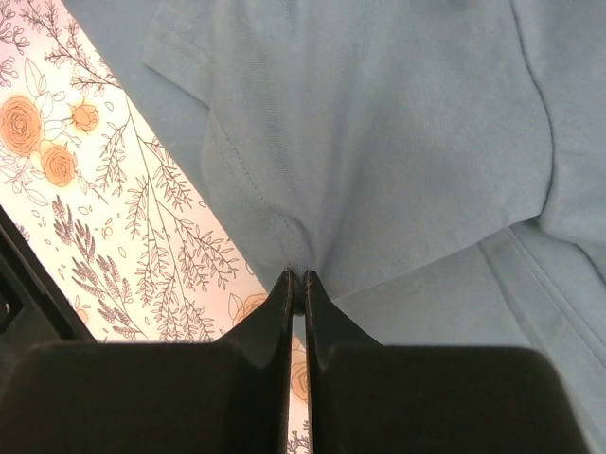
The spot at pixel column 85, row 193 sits 24.1 centimeters from the camera.
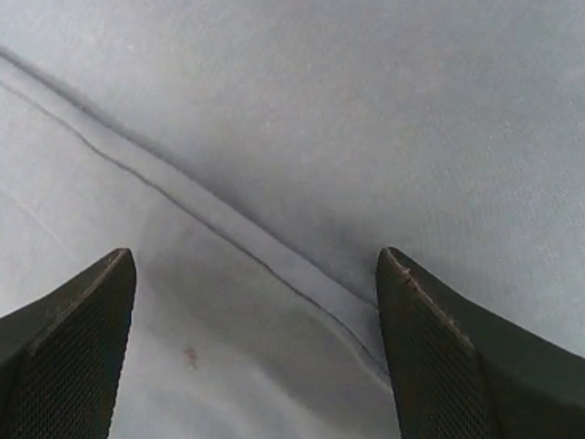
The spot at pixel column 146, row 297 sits 17.4 centimeters from the camera.
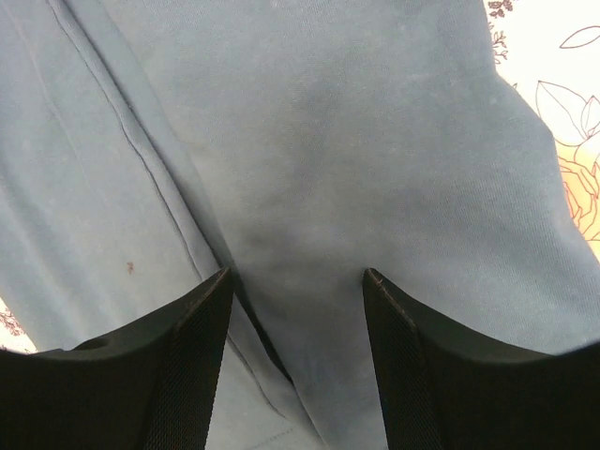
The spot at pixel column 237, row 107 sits 14.3 centimeters from the camera.
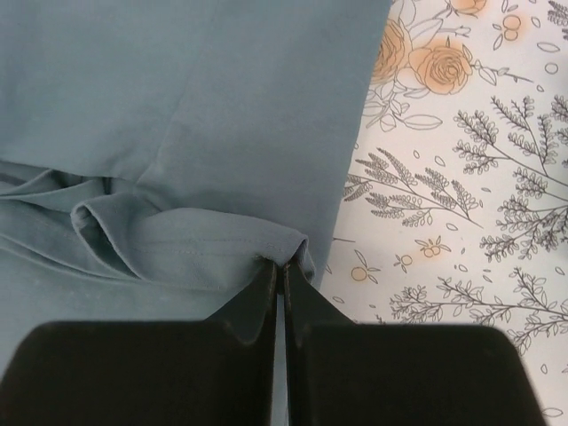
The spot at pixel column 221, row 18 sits 19.6 centimeters from the camera.
